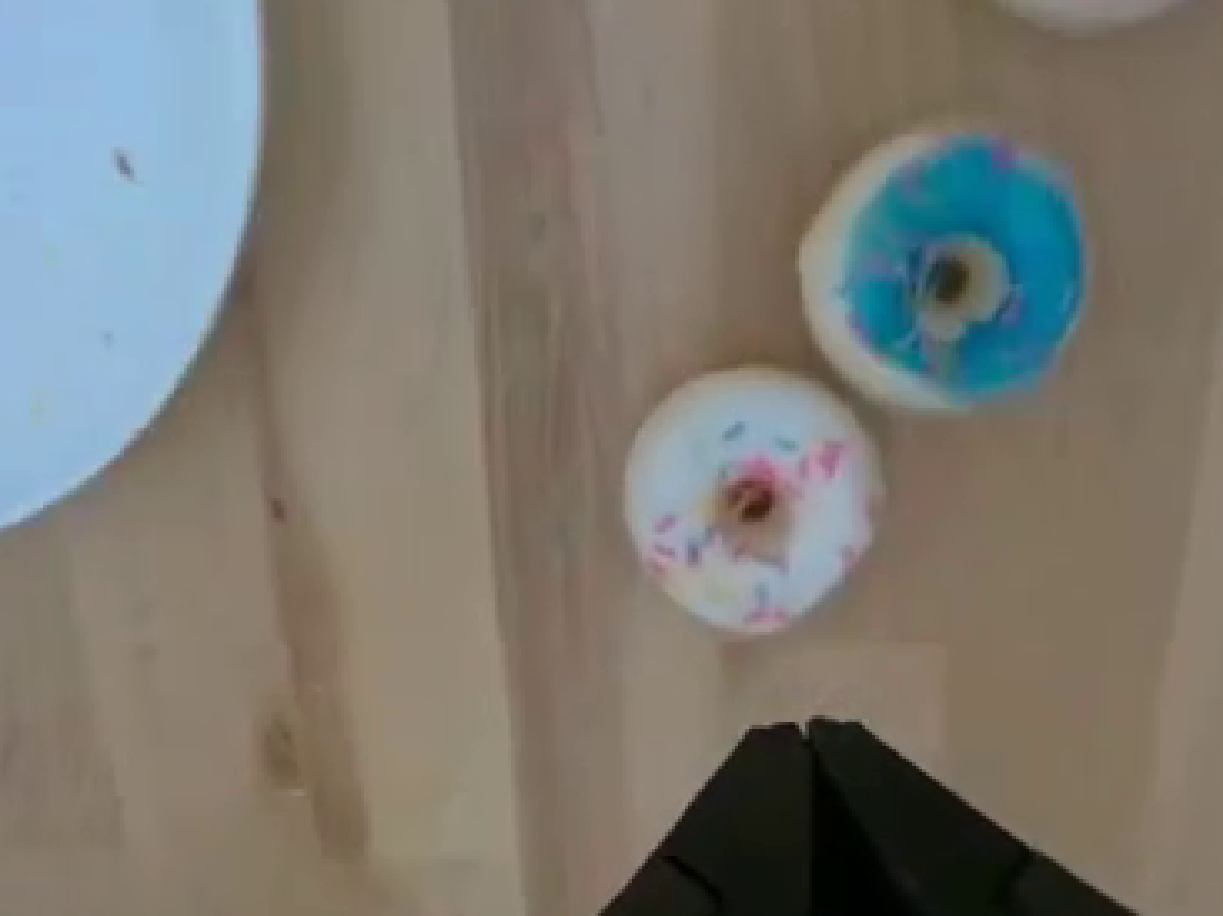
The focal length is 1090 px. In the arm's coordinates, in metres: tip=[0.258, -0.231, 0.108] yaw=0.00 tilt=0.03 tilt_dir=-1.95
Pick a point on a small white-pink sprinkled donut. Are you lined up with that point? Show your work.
Small white-pink sprinkled donut: at (756, 493)
Spot straight below the gripper: (756, 474)
Offset right in the picture ≈ 0.000 m
Offset up in the picture ≈ -0.005 m
Picture right, in the arm's axes = (cos(yaw), sin(yaw)) = (cos(0.00), sin(0.00)) = (1.000, 0.000)
Picture up, in the arm's axes = (-sin(yaw), cos(yaw)) = (0.000, 1.000)
Move = offset right × picture right + offset up × picture up = 0.000 × (1.000, 0.000) + (-0.005) × (0.000, 1.000) = (0.000, -0.005) m
Target = tip + move = (0.258, -0.231) + (0.000, -0.005) = (0.258, -0.236) m
Distance to move = √(0.000² + (-0.005)²) = 0.005 m
Lined up (within 0.02 m)? 0.005 < 0.02, so yes
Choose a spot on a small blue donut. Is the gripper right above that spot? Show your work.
Small blue donut: at (947, 242)
Spot straight below the gripper: (756, 474)
Offset right in the picture ≈ 0.032 m
Offset up in the picture ≈ 0.041 m
Picture right, in the arm's axes = (cos(yaw), sin(yaw)) = (cos(0.00), sin(0.00)) = (1.000, 0.000)
Picture up, in the arm's axes = (-sin(yaw), cos(yaw)) = (0.000, 1.000)
Move = offset right × picture right + offset up × picture up = 0.032 × (1.000, 0.000) + 0.041 × (0.000, 1.000) = (0.032, 0.041) m
Target = tip + move = (0.258, -0.231) + (0.032, 0.041) = (0.290, -0.190) m
Distance to move = √(0.032² + 0.041²) = 0.052 m
Lined up (within 0.02 m)? 0.052 ≥ 0.02, so no
